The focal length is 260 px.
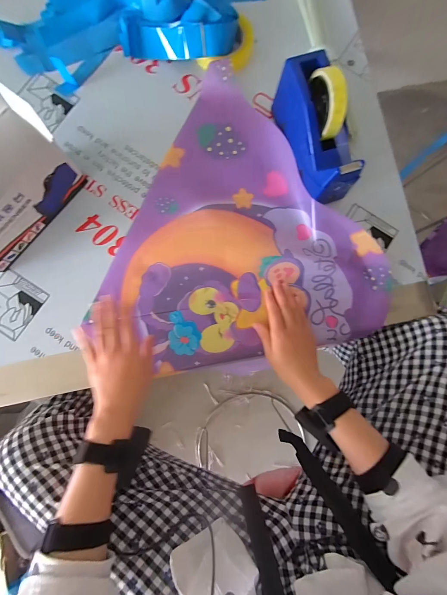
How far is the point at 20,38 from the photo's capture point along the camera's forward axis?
451 mm

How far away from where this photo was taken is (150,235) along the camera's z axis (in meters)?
0.437

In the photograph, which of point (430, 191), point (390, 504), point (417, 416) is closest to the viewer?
point (390, 504)

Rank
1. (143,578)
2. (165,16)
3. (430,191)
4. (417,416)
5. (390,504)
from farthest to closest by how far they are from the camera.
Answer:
(430,191) → (165,16) → (417,416) → (143,578) → (390,504)

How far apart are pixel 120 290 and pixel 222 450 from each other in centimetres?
68.9

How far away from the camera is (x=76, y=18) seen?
462 mm

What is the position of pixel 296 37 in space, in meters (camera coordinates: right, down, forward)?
(0.142, -0.502, 0.500)

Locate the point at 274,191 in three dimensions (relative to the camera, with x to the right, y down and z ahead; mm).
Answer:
(91, -188, 460)

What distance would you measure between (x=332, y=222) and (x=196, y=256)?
0.238m

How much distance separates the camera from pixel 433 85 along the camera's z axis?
1.042 m

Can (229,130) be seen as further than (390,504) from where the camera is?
Yes

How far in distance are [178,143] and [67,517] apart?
55.7cm

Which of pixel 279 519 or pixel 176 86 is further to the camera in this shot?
pixel 176 86

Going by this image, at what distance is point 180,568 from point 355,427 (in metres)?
0.284

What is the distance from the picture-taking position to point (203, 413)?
34.10 inches

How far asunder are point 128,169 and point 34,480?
0.486 metres

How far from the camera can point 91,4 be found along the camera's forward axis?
0.461 m

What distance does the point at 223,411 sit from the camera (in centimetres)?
87.1

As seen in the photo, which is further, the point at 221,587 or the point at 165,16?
the point at 165,16

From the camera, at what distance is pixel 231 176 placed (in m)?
0.469

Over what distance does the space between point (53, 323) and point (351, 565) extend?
516 millimetres

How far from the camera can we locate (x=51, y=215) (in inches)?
16.96

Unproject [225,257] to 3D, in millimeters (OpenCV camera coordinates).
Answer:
(3, -68, 441)
